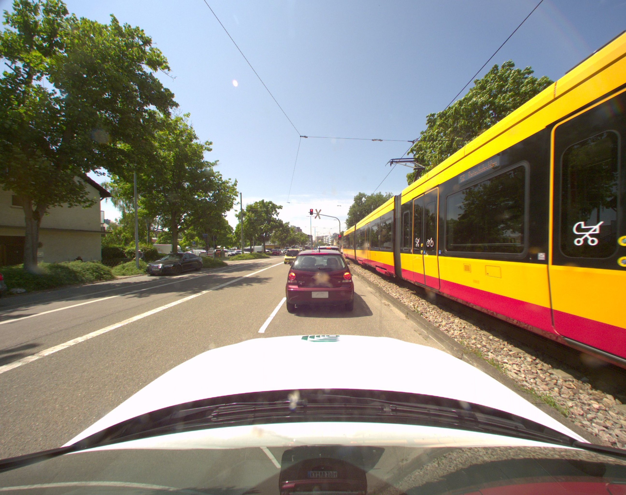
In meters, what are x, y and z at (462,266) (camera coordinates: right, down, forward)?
(2.72, 0.39, 4.39)

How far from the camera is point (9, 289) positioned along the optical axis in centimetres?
736

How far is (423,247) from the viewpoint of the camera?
19.9 feet

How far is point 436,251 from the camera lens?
5.36 meters

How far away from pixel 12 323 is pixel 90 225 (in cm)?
1899

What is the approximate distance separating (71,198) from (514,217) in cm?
1696

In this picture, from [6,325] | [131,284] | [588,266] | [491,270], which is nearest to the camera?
[588,266]

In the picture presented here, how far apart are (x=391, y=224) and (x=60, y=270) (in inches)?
604

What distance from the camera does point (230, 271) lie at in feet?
53.8

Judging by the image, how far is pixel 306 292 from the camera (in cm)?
525

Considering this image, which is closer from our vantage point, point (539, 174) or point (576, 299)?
point (576, 299)

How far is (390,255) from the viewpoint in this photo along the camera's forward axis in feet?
30.7

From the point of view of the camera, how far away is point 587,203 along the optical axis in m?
2.31

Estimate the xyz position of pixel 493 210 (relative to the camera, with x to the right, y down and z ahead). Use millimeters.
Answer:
(2674, -531, 3562)

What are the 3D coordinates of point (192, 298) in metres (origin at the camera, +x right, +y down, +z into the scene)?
(-3.79, 1.57, 7.10)

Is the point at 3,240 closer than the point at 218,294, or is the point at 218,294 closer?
the point at 218,294

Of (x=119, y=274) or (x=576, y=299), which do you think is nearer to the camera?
(x=576, y=299)

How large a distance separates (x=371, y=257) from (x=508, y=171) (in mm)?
9589

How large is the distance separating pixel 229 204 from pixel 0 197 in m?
14.3

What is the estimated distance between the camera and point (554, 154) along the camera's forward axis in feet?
8.59

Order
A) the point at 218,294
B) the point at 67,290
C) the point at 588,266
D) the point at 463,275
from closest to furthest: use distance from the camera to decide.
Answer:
the point at 588,266 < the point at 463,275 < the point at 218,294 < the point at 67,290

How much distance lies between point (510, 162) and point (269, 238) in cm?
5226

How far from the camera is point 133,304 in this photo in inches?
255
